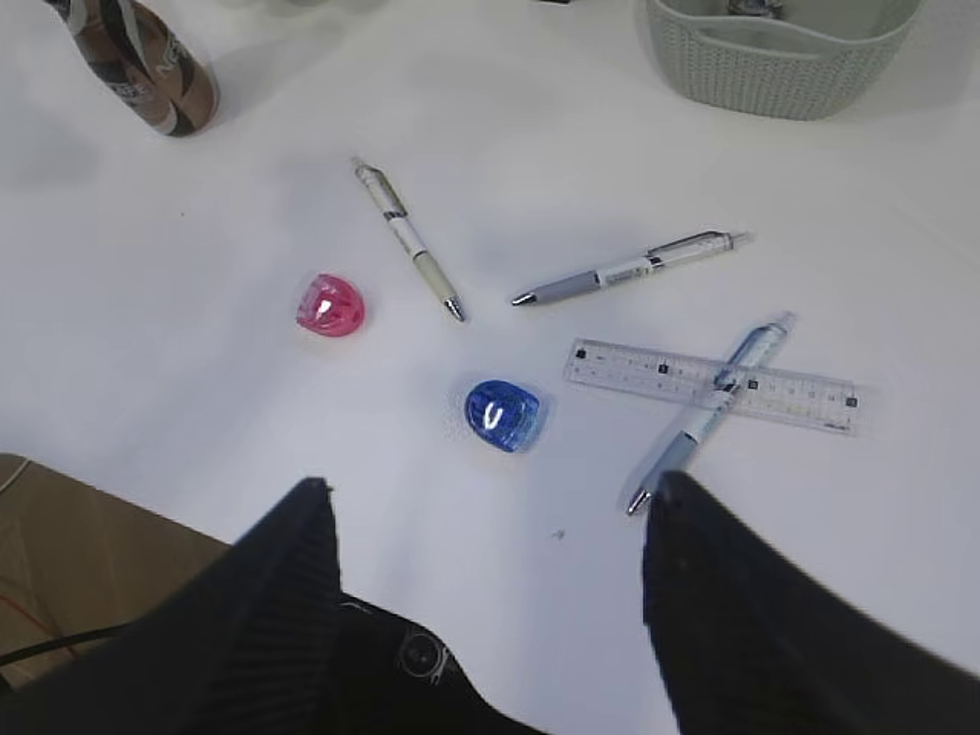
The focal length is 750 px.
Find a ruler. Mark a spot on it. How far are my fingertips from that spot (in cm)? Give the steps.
Where the fingertips would meet: at (485, 496), depth ≈ 12.1 cm
Ruler: at (812, 401), depth ≈ 41.4 cm
Forward = object depth − fingertip depth = 41.4 − 12.1 = 29.3 cm
Right of the fingertips ≈ 17.6 cm
Down from the fingertips ≈ 0.9 cm
Straight-line distance = √(forward² + right² + down²) = √(29.3² + 17.6² + 0.9²) = 34.2 cm
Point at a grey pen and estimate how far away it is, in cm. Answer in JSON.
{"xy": [375, 182], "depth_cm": 51.4}
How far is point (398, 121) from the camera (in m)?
0.537
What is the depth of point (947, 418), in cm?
40.6
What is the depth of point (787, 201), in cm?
46.2
